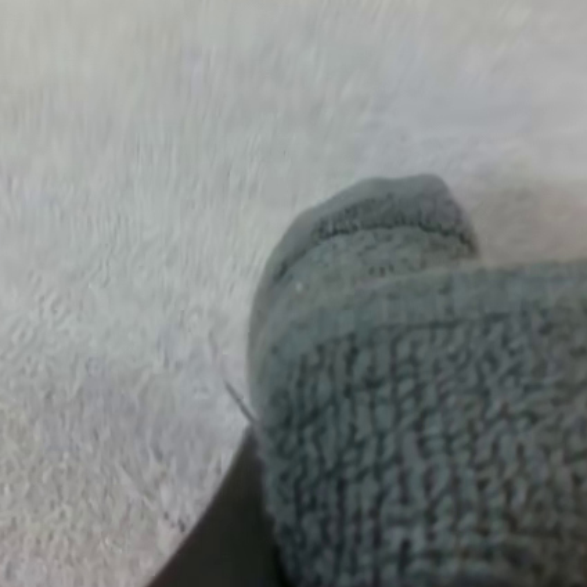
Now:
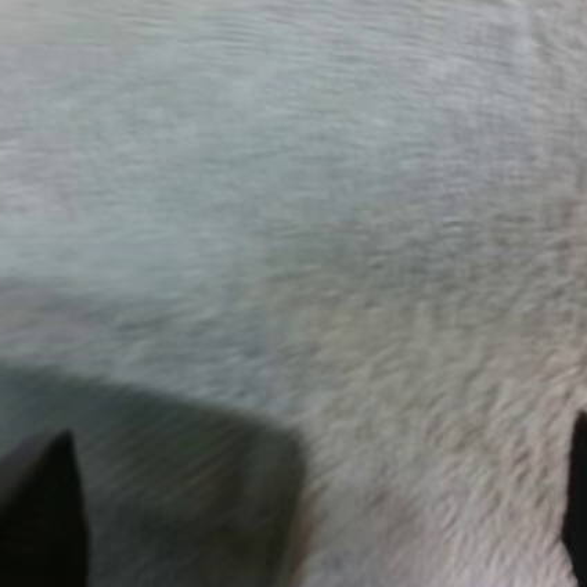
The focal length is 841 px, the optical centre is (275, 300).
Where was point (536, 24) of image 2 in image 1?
out of view
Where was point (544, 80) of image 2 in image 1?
out of view
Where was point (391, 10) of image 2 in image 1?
out of view
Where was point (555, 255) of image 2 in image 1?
out of view
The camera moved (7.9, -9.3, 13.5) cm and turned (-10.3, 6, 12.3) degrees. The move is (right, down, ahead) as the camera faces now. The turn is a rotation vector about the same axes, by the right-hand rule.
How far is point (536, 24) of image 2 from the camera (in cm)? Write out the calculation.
In image 1: out of view, so can't triangulate
Depth ≈ 15.4 cm
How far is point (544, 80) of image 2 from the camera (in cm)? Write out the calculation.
In image 1: out of view, so can't triangulate
Depth ≈ 15.4 cm
